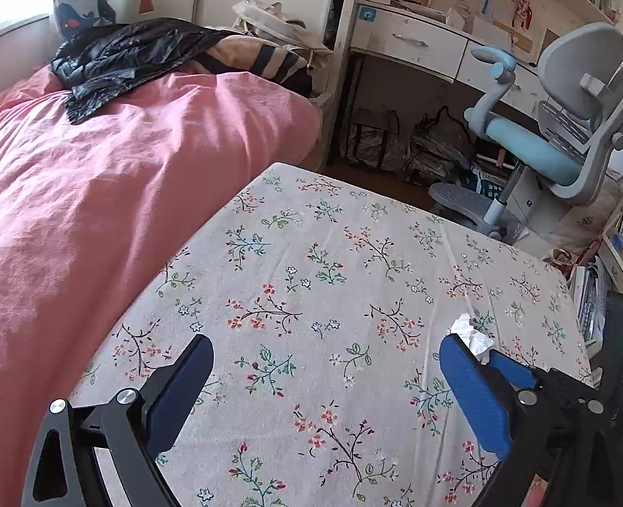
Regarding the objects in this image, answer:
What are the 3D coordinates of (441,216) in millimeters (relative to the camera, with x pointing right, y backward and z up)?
(532, -1076, 156)

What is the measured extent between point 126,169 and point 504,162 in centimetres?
161.3

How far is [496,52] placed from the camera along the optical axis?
0.45 meters

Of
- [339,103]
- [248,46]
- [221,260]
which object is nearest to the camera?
[221,260]

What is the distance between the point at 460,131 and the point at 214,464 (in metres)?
1.67

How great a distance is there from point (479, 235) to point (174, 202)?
393 mm

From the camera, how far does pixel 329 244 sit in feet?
0.97

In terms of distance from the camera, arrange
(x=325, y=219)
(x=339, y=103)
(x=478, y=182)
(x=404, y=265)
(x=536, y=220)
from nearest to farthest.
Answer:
(x=404, y=265), (x=325, y=219), (x=536, y=220), (x=339, y=103), (x=478, y=182)

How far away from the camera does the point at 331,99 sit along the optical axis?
906 mm

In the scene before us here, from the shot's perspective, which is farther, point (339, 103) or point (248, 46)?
point (339, 103)

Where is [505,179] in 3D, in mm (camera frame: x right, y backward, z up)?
(967, -1141, 377)

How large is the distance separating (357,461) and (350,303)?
5.26 inches

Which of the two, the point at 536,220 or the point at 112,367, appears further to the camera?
the point at 536,220

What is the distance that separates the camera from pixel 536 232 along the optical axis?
77.3 cm

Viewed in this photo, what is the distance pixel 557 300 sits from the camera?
28.4cm

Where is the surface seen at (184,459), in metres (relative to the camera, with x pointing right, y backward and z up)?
(-0.083, -0.131, -0.130)

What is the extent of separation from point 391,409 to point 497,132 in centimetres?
72.1

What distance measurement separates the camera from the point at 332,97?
2.999 ft

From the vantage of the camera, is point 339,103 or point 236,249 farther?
point 339,103

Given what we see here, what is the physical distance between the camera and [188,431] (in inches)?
5.76

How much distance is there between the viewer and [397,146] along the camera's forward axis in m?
1.27

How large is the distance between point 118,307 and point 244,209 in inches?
6.70

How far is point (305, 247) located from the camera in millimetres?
285
